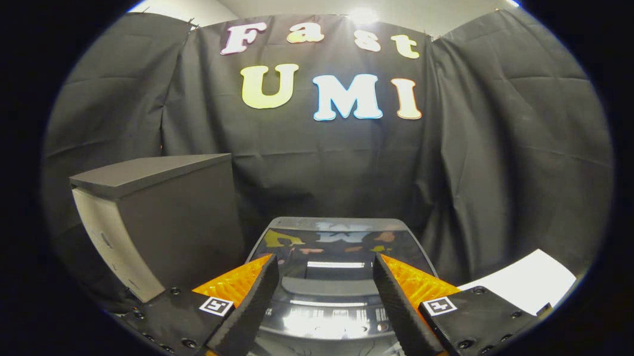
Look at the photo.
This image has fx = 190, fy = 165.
The depth at the point at 288,117 is 32 cm.
The depth of the point at 285,98 is 32 cm.
Looking through the camera, the point at 209,121 is about 31 cm away.
The z-distance from the camera to the point at 450,72 is 28 cm.
Measured from the camera, the point at 261,71 is 30 cm away.
distance from the point at 288,117 to the point at 285,98 is roughly 4 cm
The picture puts the point at 432,199 at a depth of 35 cm.
